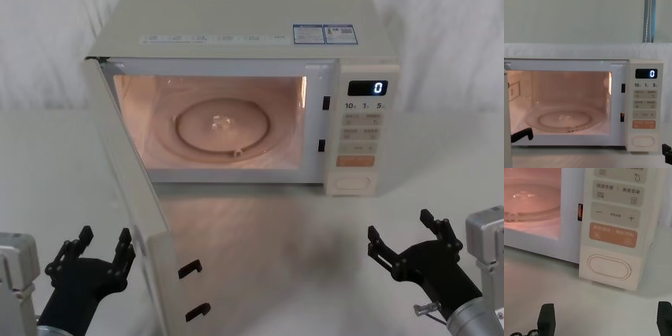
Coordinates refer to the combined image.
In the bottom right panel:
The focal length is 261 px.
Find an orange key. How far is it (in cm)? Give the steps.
Location: (613, 233)
Endpoints: (590, 230), (636, 240)
Apparent size = sqrt((636 - 590)^2 + (240 - 230)^2) = 47 px
True size ≈ 5.8 cm
Depth = focal length * true size / apparent size = 261 * 5.8 / 47 = 32.2 cm
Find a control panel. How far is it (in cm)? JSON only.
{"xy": [607, 267], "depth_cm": 33.4}
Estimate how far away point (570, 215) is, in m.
0.323
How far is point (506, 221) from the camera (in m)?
0.421
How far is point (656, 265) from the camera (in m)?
0.419
